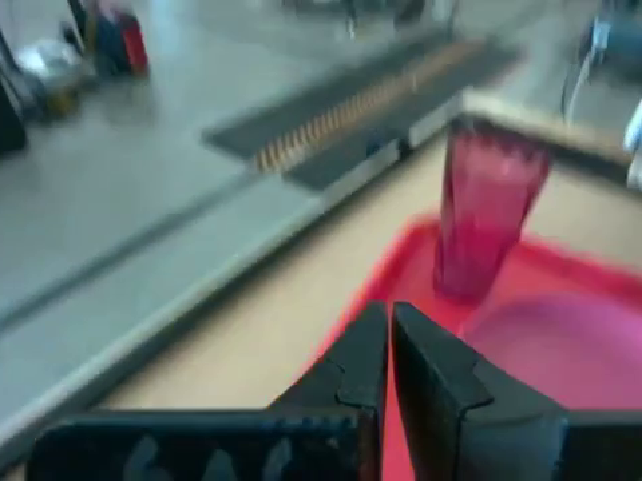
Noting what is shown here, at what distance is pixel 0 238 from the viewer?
191.6 cm

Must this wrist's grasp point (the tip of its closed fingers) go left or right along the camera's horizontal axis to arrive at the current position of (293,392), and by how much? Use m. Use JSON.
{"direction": "left", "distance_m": 0.021}

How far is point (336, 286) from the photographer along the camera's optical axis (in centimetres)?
46.6

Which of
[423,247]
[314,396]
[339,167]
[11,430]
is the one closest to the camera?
[314,396]

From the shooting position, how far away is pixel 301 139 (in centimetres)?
256.2

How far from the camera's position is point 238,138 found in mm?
2573

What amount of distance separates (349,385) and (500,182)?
328 millimetres

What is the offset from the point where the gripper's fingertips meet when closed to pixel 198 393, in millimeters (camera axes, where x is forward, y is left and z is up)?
(267, 121, -111)

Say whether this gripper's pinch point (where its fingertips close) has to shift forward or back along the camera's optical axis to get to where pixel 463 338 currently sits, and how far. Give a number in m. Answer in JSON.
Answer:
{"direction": "forward", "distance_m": 0.287}

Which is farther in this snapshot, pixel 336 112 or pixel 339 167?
pixel 336 112

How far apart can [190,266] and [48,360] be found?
56.2cm

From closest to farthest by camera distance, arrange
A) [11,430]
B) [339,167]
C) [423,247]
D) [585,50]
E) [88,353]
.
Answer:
[11,430], [423,247], [585,50], [88,353], [339,167]

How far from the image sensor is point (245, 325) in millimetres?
428

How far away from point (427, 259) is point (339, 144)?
82.84 inches

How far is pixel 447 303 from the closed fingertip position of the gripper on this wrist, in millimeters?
356

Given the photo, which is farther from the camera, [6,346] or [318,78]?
[318,78]

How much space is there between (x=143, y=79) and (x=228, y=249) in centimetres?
201.0

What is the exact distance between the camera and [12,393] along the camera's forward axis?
4.483ft

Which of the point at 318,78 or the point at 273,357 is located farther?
the point at 318,78

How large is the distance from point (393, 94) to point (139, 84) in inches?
70.42

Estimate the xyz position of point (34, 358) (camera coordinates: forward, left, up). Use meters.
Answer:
(1.462, 0.933, -0.387)

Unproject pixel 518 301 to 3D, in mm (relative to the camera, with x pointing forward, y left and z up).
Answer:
(427, -201, -62)

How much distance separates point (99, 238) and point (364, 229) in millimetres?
1697

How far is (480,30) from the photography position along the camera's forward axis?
3.948 meters

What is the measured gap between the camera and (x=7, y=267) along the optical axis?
1.783 metres

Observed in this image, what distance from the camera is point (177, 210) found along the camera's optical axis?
206.2 cm

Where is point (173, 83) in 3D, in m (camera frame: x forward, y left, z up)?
(3.149, 1.043, 1.115)
